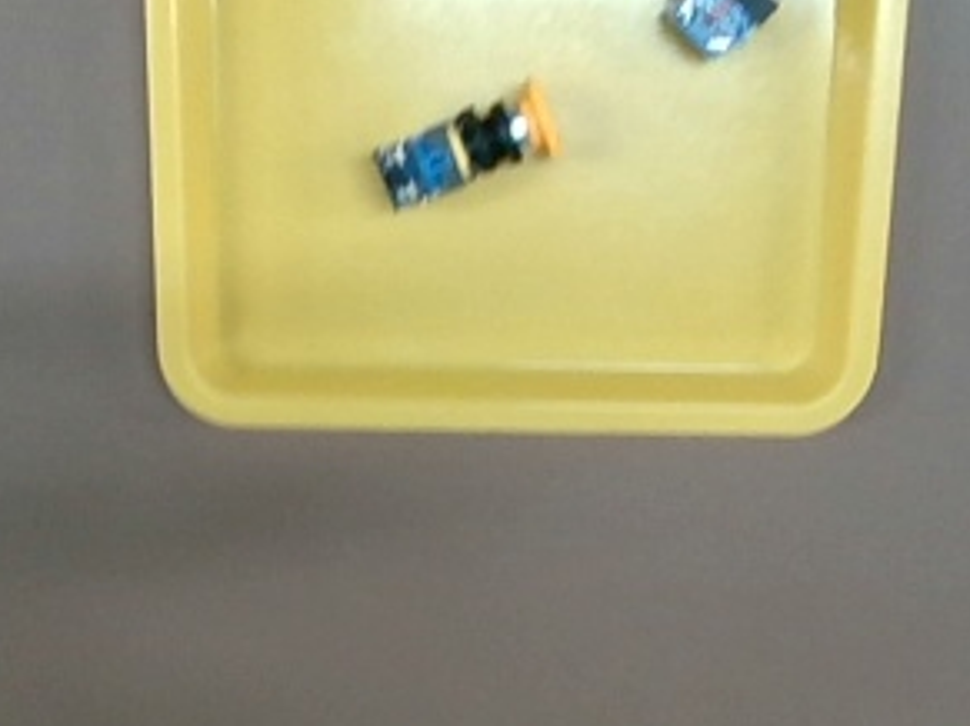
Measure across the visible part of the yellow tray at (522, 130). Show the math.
Real size ≈ 33.0 cm
Edges: (152, 127), (896, 135)
Size in the image = √((896 − 152)² + (135 − 127)²) = 744 px
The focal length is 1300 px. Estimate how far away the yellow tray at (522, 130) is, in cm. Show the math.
Depth = focal length × real size ÷ size in the image = 1300 × 33.0 ÷ 744 = 57.7 cm
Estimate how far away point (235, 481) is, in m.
0.64
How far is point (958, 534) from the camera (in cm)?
63.2
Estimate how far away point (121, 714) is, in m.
0.68
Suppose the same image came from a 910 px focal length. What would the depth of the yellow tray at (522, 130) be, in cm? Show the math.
Depth = focal length × real size ÷ size in the image = 910 × 33.0 ÷ 744 = 40.4 cm
